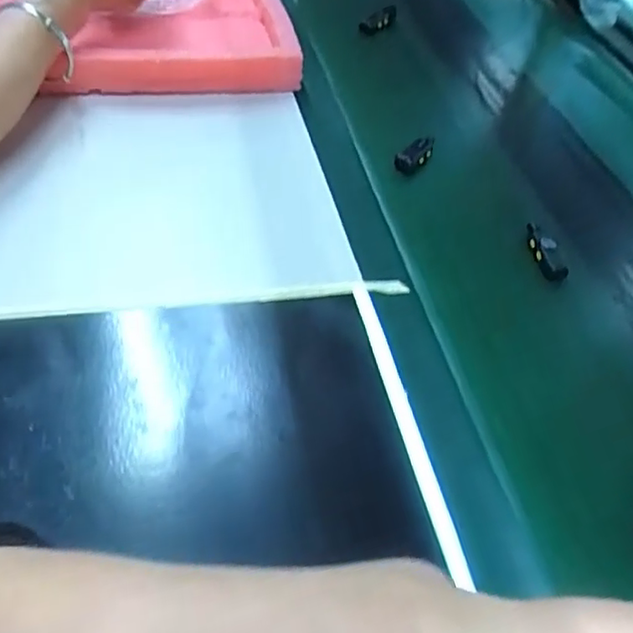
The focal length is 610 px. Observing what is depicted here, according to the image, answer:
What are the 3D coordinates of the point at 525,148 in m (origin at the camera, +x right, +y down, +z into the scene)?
(0.357, -0.287, 1.046)

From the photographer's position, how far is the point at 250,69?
1.790ft

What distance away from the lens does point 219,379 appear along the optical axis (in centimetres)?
34.8

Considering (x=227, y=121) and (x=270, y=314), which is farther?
(x=227, y=121)

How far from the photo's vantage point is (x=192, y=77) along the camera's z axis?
54.1 cm

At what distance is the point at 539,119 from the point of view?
99.8 centimetres

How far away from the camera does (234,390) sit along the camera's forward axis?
346 millimetres

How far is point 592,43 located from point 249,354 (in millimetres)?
827

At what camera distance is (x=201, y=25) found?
614mm

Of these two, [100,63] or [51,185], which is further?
[100,63]

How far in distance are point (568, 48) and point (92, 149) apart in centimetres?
75.3

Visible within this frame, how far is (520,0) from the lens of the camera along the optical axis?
977 mm

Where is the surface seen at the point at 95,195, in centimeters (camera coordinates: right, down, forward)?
(-16.2, -8.9, 44.9)

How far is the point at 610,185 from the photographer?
3.563 ft

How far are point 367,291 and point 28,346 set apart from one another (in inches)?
8.25

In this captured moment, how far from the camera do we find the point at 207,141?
486 mm

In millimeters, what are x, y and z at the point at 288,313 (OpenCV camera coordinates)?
(-18, -2, 392)

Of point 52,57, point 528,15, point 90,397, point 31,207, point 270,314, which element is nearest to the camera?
point 90,397

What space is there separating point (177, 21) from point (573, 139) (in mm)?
709

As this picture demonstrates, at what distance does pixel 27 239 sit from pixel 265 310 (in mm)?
182

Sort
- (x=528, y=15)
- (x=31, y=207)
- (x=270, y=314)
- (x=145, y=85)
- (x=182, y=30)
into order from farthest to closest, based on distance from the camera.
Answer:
(x=528, y=15), (x=182, y=30), (x=145, y=85), (x=31, y=207), (x=270, y=314)

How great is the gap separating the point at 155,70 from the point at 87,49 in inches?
2.42

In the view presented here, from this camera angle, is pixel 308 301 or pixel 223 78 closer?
pixel 308 301
